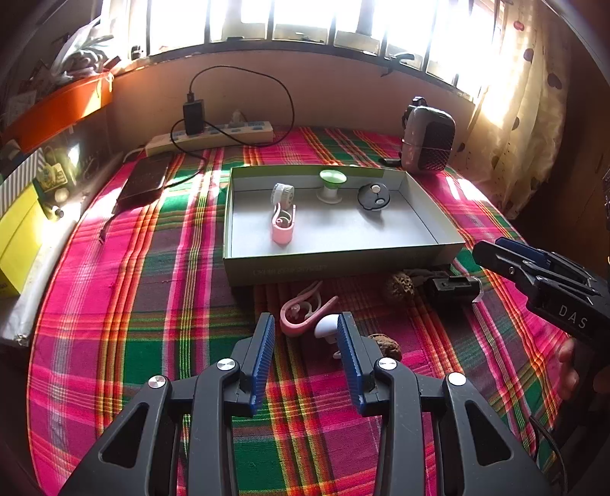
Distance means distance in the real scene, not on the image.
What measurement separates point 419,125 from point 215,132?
36.0cm

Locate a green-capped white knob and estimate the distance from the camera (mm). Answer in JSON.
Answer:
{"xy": [333, 183], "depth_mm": 256}

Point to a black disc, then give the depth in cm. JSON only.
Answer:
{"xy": [374, 196], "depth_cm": 27.2}

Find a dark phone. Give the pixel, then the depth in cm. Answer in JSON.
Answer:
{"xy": [146, 179], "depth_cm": 27.4}

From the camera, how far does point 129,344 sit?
0.456 ft

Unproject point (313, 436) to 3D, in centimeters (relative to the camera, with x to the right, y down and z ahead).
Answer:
(0.5, 11.2, 11.8)

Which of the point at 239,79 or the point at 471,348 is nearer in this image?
the point at 471,348

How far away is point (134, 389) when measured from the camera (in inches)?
4.62

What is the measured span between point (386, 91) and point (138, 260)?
0.631 meters

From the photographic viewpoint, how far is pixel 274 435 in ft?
0.383

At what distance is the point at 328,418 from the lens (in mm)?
127

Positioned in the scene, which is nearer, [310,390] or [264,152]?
[310,390]

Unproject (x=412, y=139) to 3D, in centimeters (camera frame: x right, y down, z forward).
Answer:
(18.3, -20.4, 33.4)

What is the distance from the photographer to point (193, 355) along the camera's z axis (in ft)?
0.477

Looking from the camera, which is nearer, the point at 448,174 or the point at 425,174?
the point at 425,174

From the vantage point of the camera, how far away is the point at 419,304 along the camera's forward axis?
19.5cm

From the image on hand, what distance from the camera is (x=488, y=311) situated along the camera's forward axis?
0.194 metres

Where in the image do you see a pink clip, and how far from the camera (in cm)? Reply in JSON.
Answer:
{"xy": [283, 228], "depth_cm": 21.3}

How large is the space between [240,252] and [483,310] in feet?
0.851

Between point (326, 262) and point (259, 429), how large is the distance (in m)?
0.132

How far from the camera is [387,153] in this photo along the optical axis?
0.446 metres
